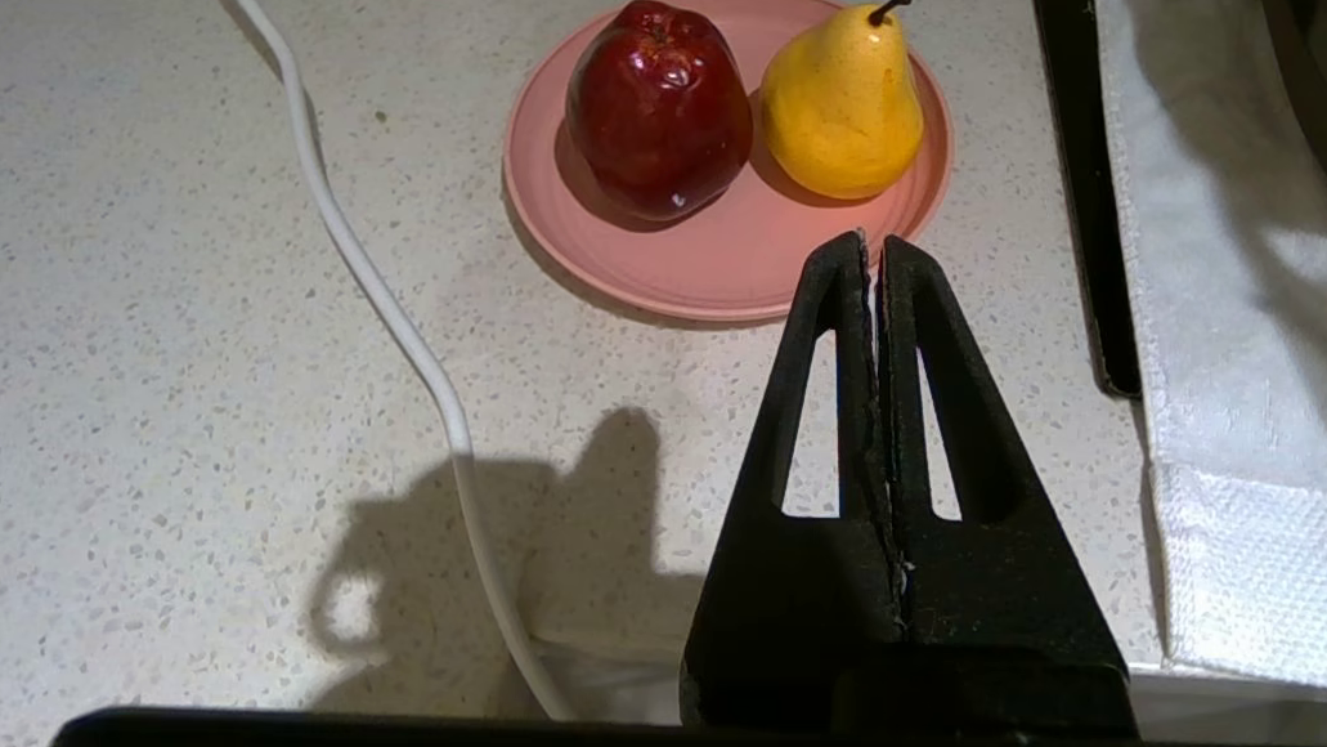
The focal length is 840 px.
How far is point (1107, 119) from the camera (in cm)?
41.4
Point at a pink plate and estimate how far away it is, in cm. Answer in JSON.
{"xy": [707, 268], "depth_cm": 36.3}
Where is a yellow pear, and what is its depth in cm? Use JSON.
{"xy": [838, 90], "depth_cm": 33.3}
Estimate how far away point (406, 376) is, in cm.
33.5
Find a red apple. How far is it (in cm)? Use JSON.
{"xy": [660, 129], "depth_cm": 31.7}
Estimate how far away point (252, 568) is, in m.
0.295
